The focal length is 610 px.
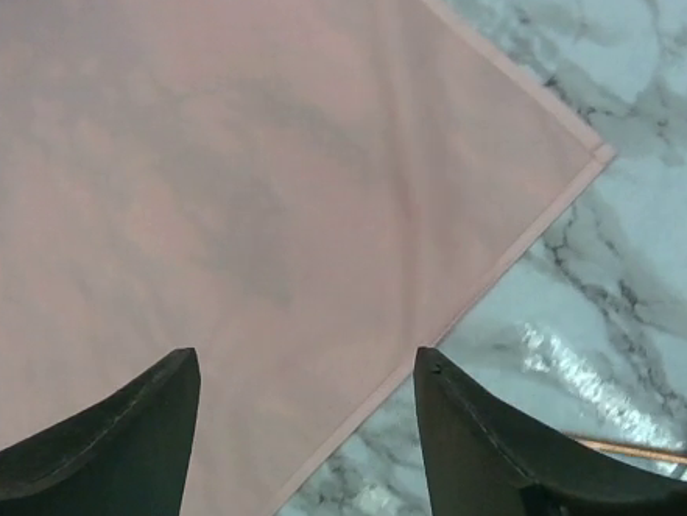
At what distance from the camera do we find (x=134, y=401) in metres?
0.11

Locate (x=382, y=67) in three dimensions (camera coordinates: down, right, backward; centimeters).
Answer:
(-10.5, 2.1, -34.3)

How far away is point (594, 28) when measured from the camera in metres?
0.32

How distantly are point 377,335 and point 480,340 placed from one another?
5.5cm

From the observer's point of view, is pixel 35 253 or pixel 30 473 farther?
pixel 35 253

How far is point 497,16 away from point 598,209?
4.55 inches

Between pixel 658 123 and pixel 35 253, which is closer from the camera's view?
pixel 658 123

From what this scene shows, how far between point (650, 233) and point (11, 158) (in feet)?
1.26

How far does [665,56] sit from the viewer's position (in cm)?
31.2

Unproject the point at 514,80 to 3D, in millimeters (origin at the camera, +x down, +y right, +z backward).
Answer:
(-93, 90, -327)

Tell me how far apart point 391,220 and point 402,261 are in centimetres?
2.3

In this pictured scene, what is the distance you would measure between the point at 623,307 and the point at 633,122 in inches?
3.70

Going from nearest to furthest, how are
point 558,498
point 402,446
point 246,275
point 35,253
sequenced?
point 558,498, point 402,446, point 246,275, point 35,253

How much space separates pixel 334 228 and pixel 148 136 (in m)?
0.13

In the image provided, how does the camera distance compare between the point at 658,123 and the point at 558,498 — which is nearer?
the point at 558,498

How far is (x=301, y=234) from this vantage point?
349 millimetres

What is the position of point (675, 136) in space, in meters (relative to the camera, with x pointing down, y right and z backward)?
(-0.060, 0.166, -0.309)

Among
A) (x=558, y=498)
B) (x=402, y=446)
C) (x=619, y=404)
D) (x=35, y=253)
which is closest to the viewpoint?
(x=558, y=498)

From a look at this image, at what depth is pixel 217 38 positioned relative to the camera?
366 millimetres

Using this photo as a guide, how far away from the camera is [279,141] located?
0.35m

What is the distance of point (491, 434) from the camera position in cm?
9.1

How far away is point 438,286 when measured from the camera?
331 mm

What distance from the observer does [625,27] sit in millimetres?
317
